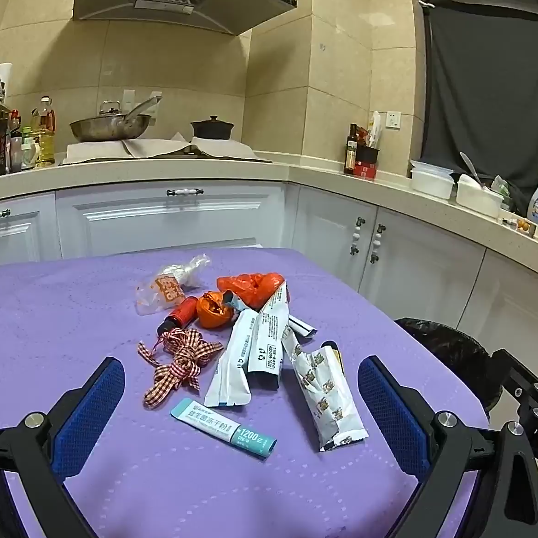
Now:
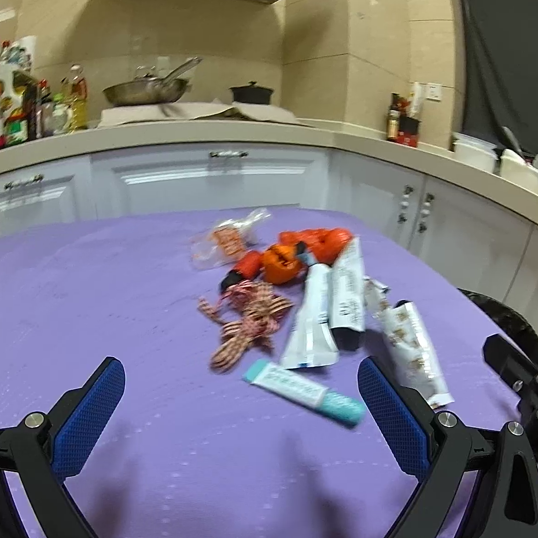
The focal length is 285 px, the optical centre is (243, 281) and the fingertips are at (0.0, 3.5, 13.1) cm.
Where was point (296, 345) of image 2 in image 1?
[217, 386]
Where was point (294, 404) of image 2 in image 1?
[211, 438]
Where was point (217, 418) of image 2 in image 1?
[146, 446]
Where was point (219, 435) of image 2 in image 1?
[147, 460]
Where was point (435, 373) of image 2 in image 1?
[348, 411]
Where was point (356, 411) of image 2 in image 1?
[263, 445]
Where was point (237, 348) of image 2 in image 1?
[165, 389]
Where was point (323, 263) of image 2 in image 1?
[252, 308]
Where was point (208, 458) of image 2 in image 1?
[144, 477]
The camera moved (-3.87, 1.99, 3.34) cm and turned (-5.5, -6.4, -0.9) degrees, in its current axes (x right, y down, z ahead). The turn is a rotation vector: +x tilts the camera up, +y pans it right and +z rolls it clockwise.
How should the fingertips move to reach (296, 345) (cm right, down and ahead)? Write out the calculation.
In image 1: (217, 386)
Lens distortion: too large to triangulate
Depth ≈ 21.5 cm
Right of the camera ≈ 4.1 cm
Down from the camera ≈ 5.0 cm
From the fingertips = (right, down, depth) − fingertips = (4.1, 5.0, 21.5) − (0.0, 3.5, 13.1) = (4.1, 1.5, 8.4) cm
Is that point where the fingertips would close? no
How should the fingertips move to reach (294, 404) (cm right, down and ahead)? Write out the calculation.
In image 1: (211, 438)
Lens distortion: too large to triangulate
Depth ≈ 18.0 cm
Right of the camera ≈ 3.5 cm
Down from the camera ≈ 8.5 cm
From the fingertips = (right, down, depth) − fingertips = (3.5, 8.5, 18.0) − (0.0, 3.5, 13.1) = (3.5, 5.0, 4.9) cm
Is that point where the fingertips would close? no
